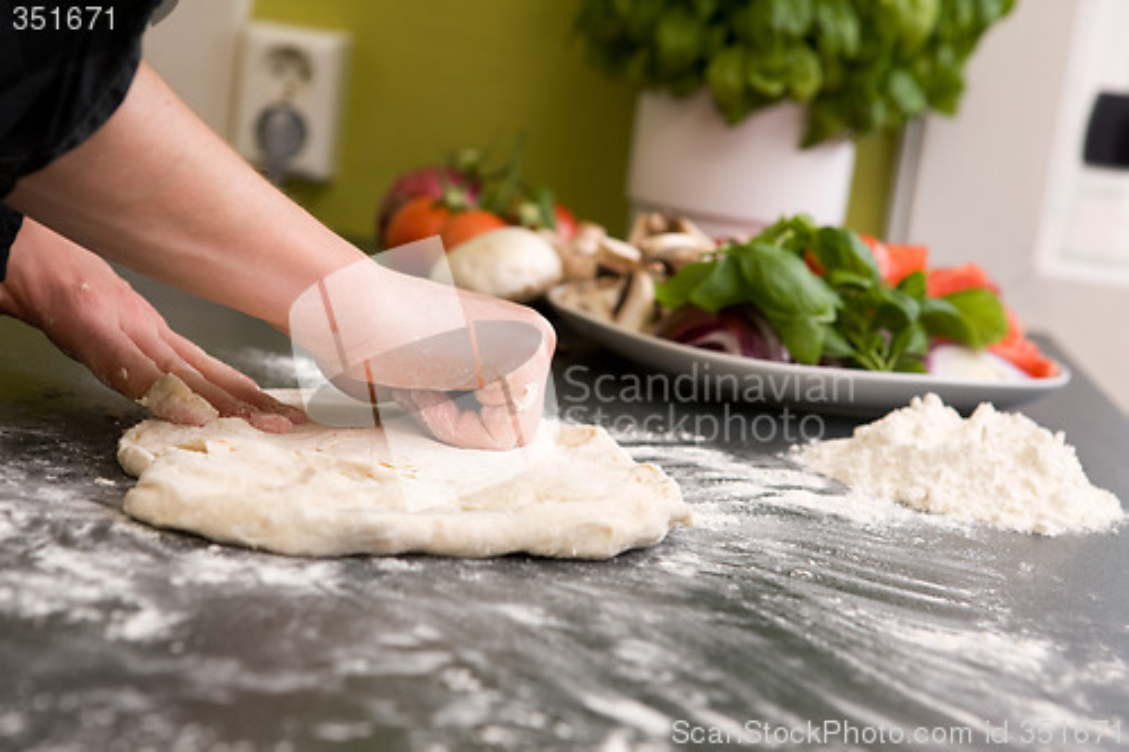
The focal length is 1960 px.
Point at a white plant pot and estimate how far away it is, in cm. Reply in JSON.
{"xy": [734, 165], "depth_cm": 153.1}
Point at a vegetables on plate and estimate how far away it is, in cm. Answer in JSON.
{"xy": [809, 301], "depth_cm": 109.1}
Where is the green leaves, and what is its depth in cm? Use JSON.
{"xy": [834, 296], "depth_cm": 111.6}
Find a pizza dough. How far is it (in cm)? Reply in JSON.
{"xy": [394, 491], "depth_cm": 84.6}
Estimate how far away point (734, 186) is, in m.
1.534
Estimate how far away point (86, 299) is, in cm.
98.9
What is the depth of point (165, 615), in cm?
73.6
